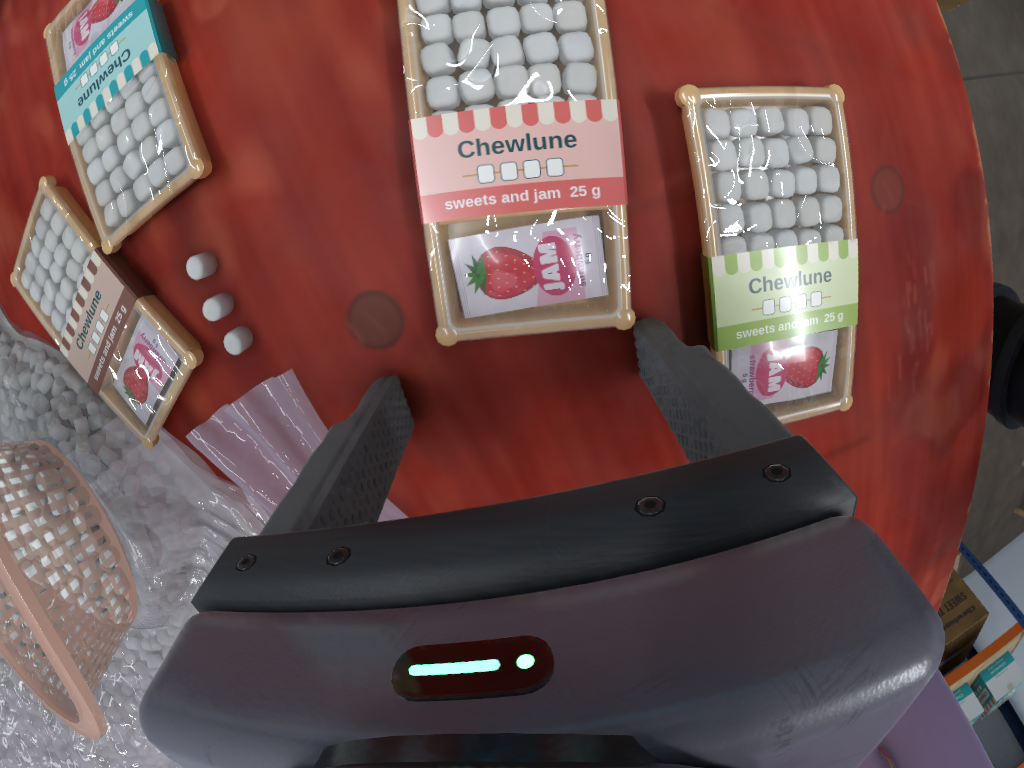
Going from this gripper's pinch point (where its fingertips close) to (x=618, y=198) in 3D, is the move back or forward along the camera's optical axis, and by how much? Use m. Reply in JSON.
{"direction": "back", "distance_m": 0.040}

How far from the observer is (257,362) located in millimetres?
188

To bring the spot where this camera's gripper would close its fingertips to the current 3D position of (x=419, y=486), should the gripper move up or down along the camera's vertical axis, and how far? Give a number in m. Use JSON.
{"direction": "down", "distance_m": 0.050}

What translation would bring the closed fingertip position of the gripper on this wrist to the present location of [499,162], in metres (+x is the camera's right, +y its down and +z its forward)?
(-0.007, -0.068, -0.044)

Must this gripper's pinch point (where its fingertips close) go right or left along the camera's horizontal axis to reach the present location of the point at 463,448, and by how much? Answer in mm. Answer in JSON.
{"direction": "left", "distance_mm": 24}

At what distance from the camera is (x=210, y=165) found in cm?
14.5

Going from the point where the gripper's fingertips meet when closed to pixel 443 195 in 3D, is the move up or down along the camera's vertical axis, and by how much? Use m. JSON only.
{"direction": "up", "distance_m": 0.058}

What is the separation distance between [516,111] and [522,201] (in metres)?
0.030

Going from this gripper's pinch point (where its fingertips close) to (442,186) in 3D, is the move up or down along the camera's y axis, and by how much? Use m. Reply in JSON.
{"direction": "up", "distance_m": 0.061}

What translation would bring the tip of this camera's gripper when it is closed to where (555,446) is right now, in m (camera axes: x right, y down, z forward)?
(0.016, 0.030, 0.016)

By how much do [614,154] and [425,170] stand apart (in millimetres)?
62

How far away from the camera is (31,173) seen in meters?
0.145

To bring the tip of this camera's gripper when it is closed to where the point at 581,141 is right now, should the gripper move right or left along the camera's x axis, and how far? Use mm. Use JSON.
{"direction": "right", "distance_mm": 20}

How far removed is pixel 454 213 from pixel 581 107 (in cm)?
5.5

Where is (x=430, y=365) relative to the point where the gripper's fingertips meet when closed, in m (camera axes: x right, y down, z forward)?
(-0.035, -0.004, 0.002)

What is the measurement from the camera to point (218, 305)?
16.6 centimetres

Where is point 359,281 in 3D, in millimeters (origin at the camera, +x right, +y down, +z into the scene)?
(-59, -39, 174)

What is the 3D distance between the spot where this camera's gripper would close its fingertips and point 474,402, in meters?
0.023

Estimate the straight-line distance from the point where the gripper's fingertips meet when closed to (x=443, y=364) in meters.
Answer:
0.030

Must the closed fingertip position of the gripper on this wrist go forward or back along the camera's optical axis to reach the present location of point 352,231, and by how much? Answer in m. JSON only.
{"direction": "back", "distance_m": 0.019}
